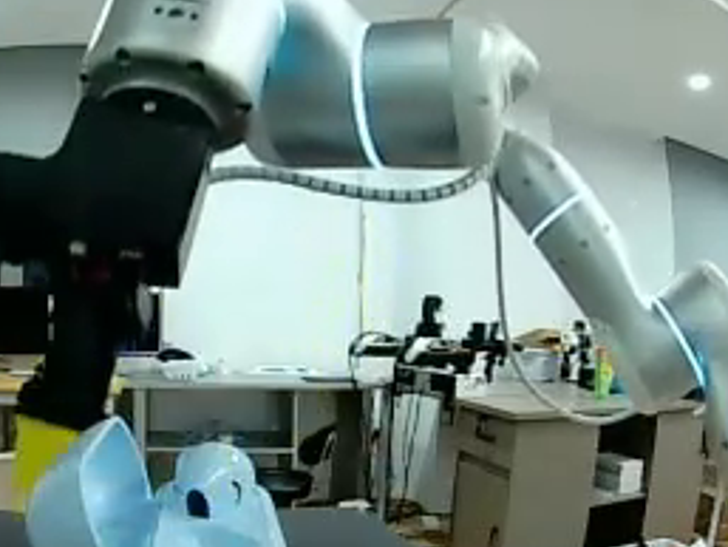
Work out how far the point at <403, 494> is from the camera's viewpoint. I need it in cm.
About 274.9 cm.

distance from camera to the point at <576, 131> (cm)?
367.5 cm, roughly.

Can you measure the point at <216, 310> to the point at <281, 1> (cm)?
That's roughly 271.1 cm.

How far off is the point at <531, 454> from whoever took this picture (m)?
Approximately 1.792 m.

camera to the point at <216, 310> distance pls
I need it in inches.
Roughly 114.6 in from the viewpoint.

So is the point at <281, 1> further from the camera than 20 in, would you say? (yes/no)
no

